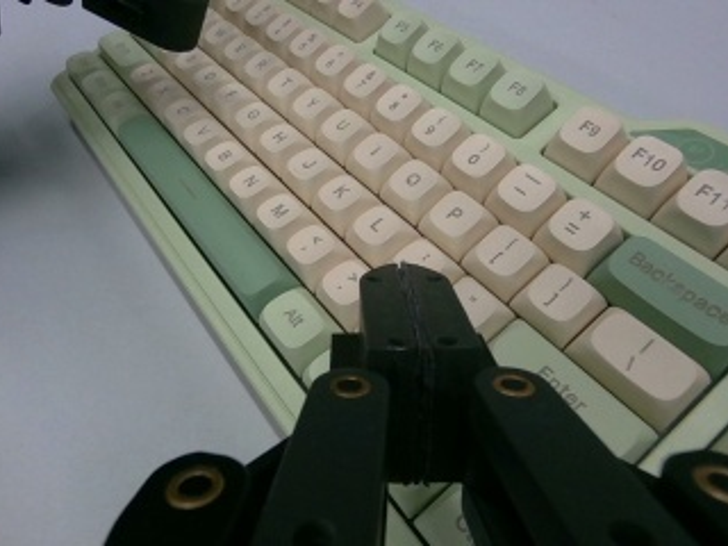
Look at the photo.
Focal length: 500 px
- Tell me whether the spot at (328,153) is closer to the camera than the spot at (365,249). Yes or no?
- no
- What's the spatial distance between the keyboard near (419,149) and the spot at (365,249)?
- 41 millimeters
- How do the spot at (349,269) and the spot at (333,144) compare, which is closer to the camera?
- the spot at (349,269)
- Which has more distance from the camera: the spot at (21,48) or the keyboard near (419,149)?
- the spot at (21,48)
- Q: distance between the spot at (349,269) and the spot at (328,153)?
- 54 millimeters
- I'd like the distance from the camera to the spot at (669,142).
- 149 millimeters
- Give me the depth of the spot at (39,517).
- 151 millimeters
